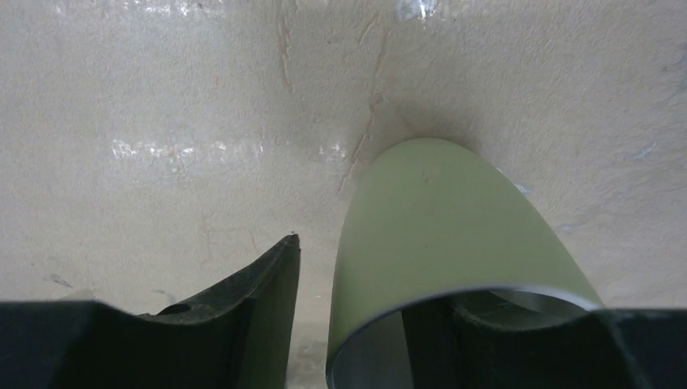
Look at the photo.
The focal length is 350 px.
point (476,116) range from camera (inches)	6.3
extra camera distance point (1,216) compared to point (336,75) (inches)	1.9
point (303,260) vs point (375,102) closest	point (375,102)
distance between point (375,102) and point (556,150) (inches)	3.6
